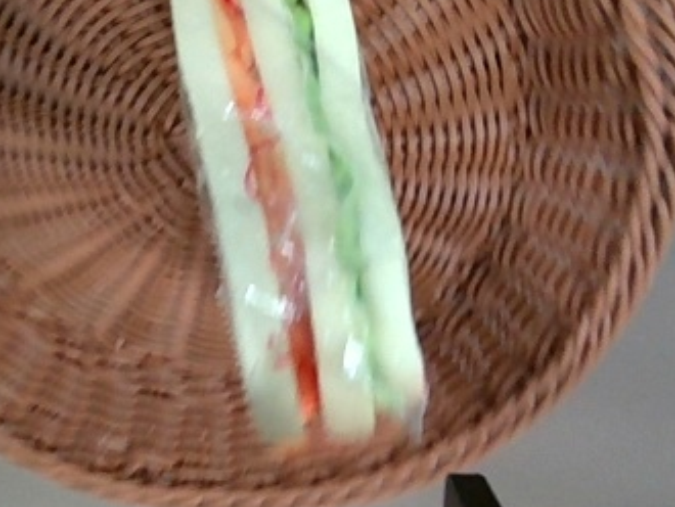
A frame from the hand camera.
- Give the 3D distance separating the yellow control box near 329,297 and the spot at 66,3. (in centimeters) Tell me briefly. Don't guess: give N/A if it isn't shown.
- N/A
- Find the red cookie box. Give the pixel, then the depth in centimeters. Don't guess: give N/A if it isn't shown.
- N/A
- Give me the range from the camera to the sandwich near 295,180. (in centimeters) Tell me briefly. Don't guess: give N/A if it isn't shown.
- The estimated depth of the sandwich near 295,180 from the camera is 20.9 centimeters.
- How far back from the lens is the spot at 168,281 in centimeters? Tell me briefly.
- The range from the camera to the spot at 168,281 is 31.4 centimeters.
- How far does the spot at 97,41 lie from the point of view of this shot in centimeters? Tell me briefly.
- The spot at 97,41 lies at roughly 26.2 centimeters from the camera.
